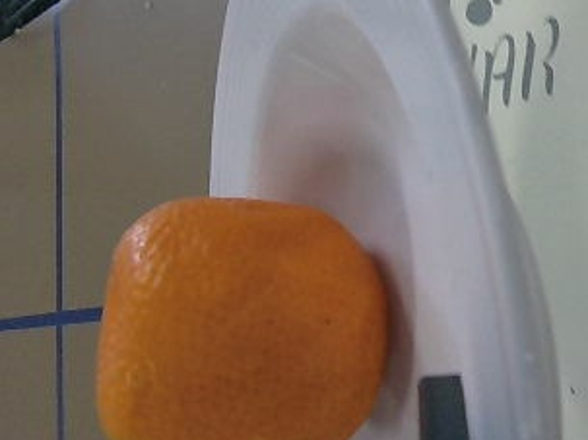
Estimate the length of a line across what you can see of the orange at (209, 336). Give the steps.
Actual span ≈ 6.3 cm
Opposite edges: (103, 321), (384, 361)
Span in pixels = √((384 − 103)² + (361 − 321)²) = 284 px
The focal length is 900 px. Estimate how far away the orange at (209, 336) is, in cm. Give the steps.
Distance = focal length × actual span ÷ span in pixels = 900 × 6.3 ÷ 284 = 20.0 cm
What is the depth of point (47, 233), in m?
0.678
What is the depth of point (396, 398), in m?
0.203
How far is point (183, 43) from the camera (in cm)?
55.8
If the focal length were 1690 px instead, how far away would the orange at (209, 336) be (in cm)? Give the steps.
Distance = focal length × actual span ÷ span in pixels = 1690 × 6.3 ÷ 284 = 37.5 cm
